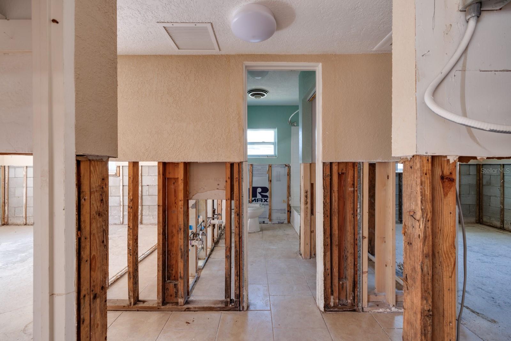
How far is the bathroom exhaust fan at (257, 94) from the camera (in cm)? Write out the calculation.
Opposite edges: (247, 92), (268, 92)
Real size ≈ 41.4 cm
Apparent size = 268 - 247 = 21 px
Focal length ≈ 220 px
Distance from the camera = focal length · real size / apparent size = 220 · 41.4 / 21 = 433.7 cm
